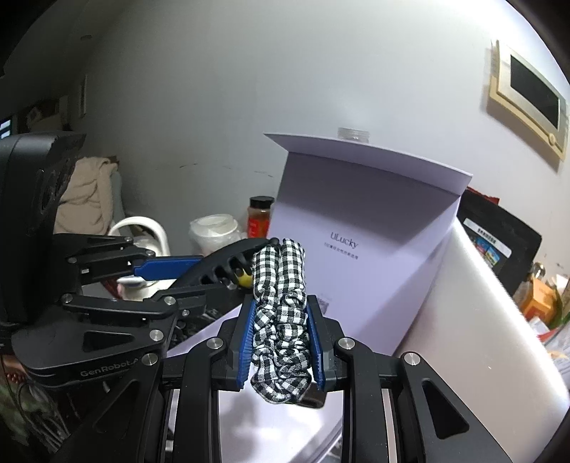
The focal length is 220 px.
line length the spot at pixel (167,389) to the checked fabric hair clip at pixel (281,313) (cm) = 6.1
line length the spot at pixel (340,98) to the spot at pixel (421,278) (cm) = 35.9
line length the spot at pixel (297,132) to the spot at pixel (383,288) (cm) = 36.2
